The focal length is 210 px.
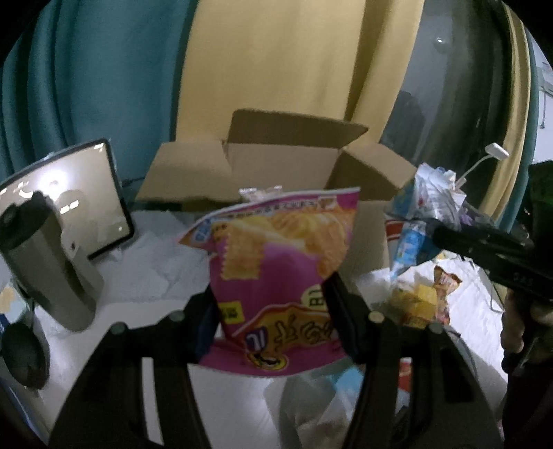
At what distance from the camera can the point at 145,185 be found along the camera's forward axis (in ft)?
0.667

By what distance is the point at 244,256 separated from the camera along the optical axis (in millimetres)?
87

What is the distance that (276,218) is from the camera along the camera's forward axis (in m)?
0.093

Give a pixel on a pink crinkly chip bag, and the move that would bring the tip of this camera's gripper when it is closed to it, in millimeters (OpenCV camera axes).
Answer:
(277,259), offset (1, -20, -45)

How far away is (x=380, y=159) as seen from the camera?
39.8 centimetres

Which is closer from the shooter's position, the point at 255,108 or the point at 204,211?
the point at 255,108

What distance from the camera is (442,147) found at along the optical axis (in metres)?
0.770

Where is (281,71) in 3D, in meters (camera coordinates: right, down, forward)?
(0.011, -0.270, 0.306)

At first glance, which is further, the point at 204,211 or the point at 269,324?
the point at 204,211

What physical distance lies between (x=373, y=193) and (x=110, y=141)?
0.478 meters

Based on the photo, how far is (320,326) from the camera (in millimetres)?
89

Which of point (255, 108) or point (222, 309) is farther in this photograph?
point (255, 108)

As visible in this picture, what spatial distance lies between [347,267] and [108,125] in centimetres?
43.0

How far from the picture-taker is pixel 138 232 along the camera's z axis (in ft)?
1.004

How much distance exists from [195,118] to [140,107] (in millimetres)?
104

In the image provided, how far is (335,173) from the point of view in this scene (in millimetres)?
485

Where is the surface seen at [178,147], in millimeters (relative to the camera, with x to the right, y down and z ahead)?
(-160, -125, 310)

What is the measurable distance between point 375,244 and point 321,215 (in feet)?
0.731
